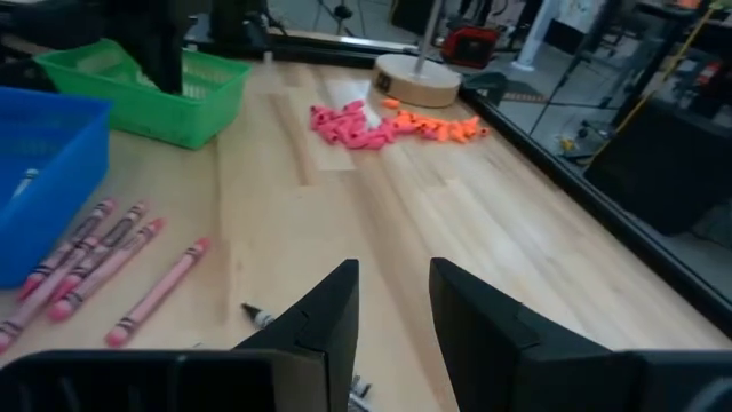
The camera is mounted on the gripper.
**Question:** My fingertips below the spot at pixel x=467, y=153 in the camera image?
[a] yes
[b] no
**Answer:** a

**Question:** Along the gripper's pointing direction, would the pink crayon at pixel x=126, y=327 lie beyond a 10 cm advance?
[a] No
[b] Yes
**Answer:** a

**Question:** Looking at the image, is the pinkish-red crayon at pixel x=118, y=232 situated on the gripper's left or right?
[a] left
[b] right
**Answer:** a

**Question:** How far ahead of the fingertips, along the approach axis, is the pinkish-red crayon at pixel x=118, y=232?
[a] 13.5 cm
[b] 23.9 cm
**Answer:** a

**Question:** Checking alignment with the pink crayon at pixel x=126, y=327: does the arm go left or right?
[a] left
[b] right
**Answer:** a

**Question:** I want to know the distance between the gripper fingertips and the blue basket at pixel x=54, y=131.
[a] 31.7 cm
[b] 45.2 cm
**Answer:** a

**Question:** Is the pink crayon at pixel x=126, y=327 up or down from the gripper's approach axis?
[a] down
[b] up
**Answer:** a

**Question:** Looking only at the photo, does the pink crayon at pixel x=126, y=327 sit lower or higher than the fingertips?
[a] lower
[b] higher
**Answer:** a

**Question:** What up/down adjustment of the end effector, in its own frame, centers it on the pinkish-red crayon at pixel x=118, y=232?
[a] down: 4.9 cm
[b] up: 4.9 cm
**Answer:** a

